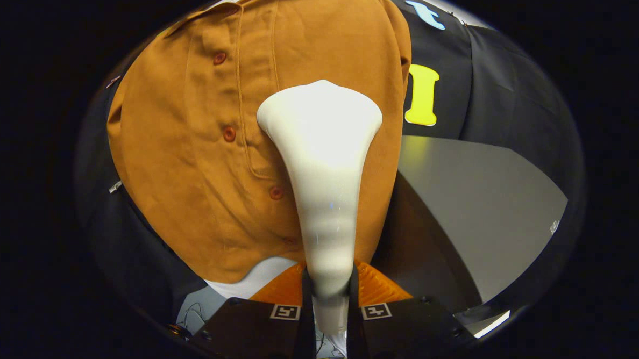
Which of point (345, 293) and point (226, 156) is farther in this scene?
point (226, 156)

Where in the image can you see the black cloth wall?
(500,83)

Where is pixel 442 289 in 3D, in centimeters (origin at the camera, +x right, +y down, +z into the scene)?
(9.1, 9.4, 8.1)

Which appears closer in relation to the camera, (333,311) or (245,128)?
(333,311)

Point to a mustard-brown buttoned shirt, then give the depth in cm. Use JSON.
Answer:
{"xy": [210, 147], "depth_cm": 14.3}

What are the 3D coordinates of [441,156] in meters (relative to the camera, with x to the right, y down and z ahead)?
(0.169, -0.039, 0.201)

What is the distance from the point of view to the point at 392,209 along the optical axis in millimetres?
184

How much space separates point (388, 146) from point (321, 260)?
12.6 centimetres

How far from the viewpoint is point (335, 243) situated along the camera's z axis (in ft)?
0.340

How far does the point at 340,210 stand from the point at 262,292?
0.078 meters

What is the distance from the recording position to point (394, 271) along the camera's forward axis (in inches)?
6.89

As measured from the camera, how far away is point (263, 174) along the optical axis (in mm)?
153

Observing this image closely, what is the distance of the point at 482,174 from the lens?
158 millimetres

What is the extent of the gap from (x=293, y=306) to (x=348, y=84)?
18.3cm

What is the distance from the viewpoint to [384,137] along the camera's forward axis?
151 mm

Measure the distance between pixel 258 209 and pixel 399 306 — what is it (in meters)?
0.151

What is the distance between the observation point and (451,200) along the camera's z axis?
0.405 ft

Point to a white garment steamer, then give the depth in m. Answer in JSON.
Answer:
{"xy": [324, 164], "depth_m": 0.104}

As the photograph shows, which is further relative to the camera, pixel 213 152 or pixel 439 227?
pixel 213 152

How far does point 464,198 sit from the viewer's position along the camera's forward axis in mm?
124
